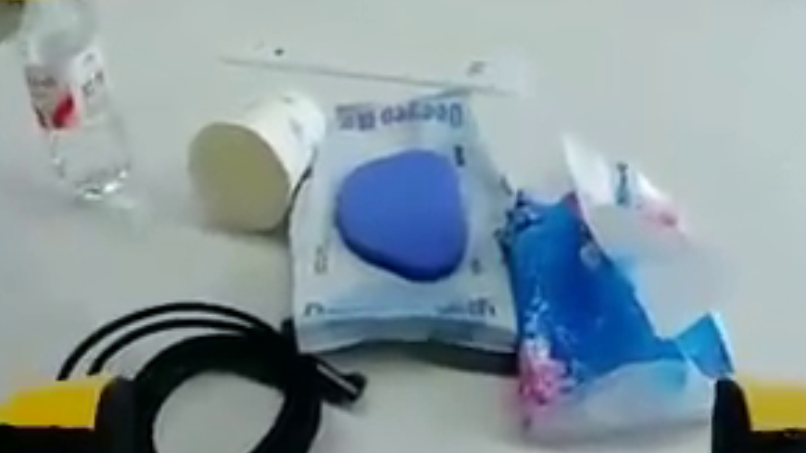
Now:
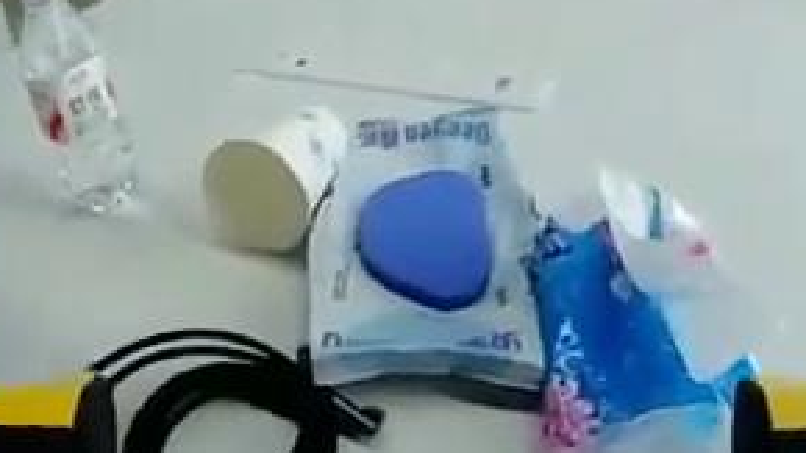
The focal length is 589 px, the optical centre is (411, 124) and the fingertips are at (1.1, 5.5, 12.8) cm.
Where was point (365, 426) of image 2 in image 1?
[348, 392]
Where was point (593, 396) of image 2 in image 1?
[565, 356]
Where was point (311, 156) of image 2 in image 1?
[292, 138]
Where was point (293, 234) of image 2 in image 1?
[275, 213]
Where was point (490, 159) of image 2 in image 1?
[463, 139]
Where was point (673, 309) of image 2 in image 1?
[639, 273]
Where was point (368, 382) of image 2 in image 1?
[349, 349]
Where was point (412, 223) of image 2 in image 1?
[389, 200]
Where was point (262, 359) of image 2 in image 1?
[248, 330]
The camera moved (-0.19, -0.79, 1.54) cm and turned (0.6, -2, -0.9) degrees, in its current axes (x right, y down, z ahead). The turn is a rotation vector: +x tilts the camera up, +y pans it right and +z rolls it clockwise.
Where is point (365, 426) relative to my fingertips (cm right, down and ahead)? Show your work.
In image 1: (348, 392)
Lens distortion: too large to triangulate
Estimated depth: about 23.4 cm
Right of the camera: about -2.0 cm
Down from the camera: about 13.3 cm
Offset = (right, down, depth) - fingertips = (-2.0, 13.3, 23.4) - (1.1, 5.5, 12.8) = (-3.1, 7.8, 10.6) cm
Would the fingertips close on that exact spot? no
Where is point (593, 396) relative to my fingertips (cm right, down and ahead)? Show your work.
In image 1: (565, 356)
Lens distortion: too large to triangulate
Estimated depth: about 21.4 cm
Right of the camera: about 7.4 cm
Down from the camera: about 11.1 cm
Offset = (right, down, depth) - fingertips = (7.4, 11.1, 21.4) - (1.1, 5.5, 12.8) = (6.3, 5.6, 8.6) cm
Would the fingertips close on that exact spot? no
